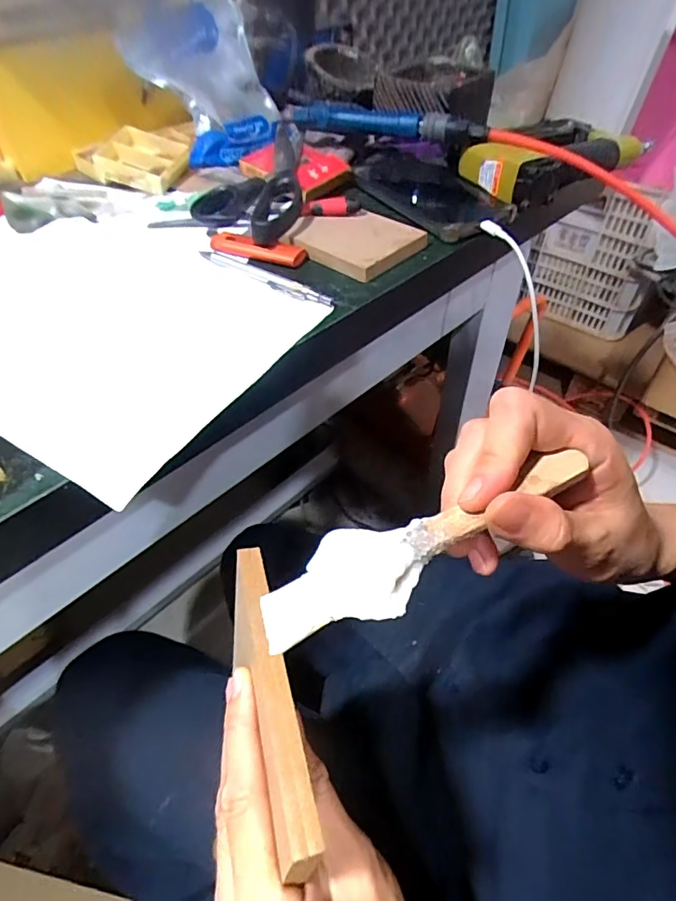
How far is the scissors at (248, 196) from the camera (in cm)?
46.4
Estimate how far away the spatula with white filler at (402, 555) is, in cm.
18.5
